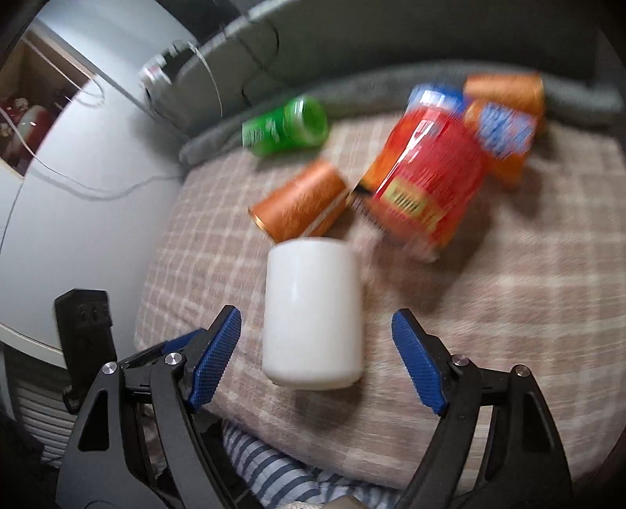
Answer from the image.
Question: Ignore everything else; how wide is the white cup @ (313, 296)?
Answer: About 6.5cm, judging by the image.

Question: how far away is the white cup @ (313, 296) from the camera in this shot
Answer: Roughly 14.6cm.

